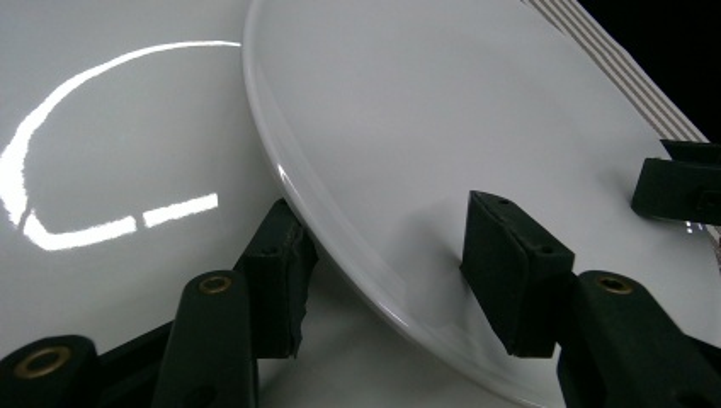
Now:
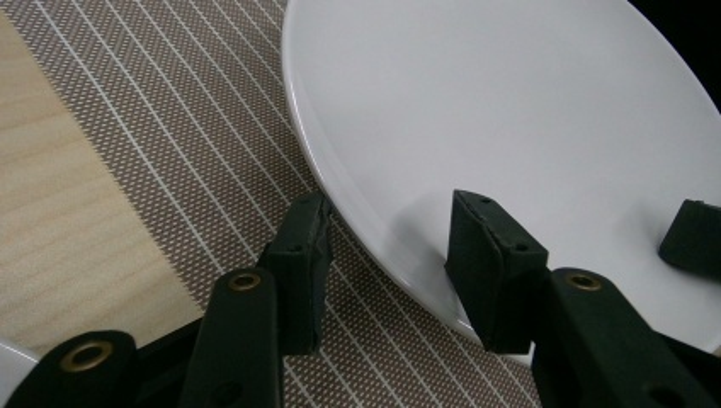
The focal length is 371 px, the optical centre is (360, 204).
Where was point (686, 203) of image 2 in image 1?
moved
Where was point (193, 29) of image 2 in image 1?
out of view
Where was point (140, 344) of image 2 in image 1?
on the gripper
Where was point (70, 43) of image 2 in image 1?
out of view
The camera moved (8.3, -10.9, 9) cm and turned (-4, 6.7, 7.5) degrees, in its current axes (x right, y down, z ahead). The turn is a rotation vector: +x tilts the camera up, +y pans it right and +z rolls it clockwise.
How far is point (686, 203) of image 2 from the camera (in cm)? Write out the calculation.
Match in image 1: it moved, so can't triangulate
Estimated depth ≈ 13.4 cm
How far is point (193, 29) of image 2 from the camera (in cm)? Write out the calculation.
Match in image 1: out of view, so can't triangulate
Estimated depth ≈ 18.2 cm
